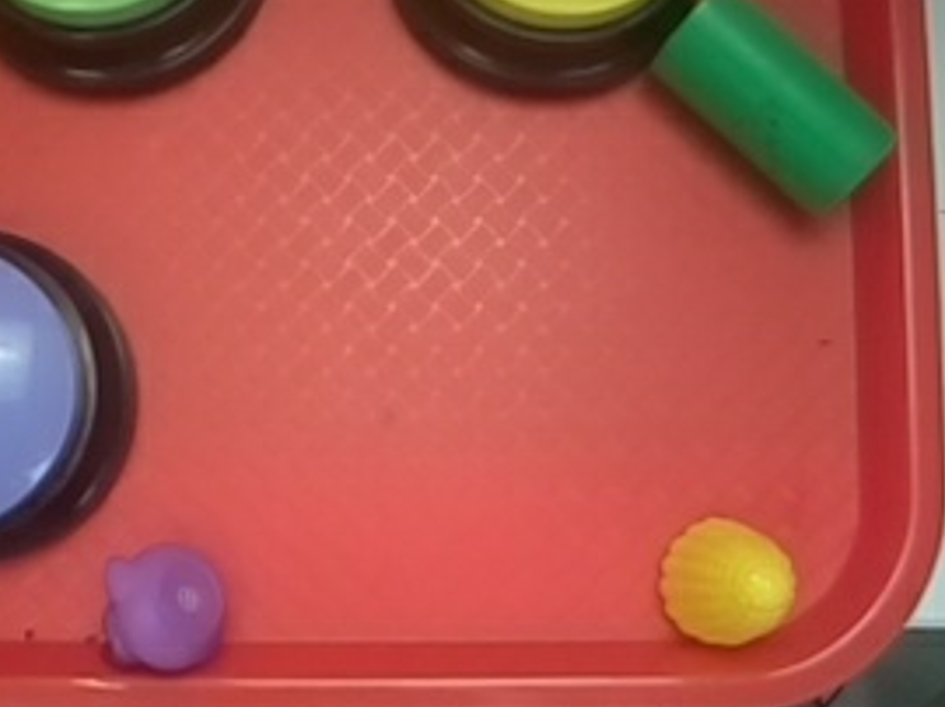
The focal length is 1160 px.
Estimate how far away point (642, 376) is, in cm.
31.0
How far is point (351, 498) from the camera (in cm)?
30.6
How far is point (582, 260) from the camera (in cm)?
31.1
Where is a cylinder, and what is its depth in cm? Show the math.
Pixel: (775, 99)
Edges: (687, 21), (862, 182)
Size in pixels = sqrt((862 - 687)^2 + (182 - 21)^2) = 238 px
True size: about 6.0 cm
Distance from the camera = focal length * true size / size in pixels = 1160 * 6.0 / 238 = 29.2 cm
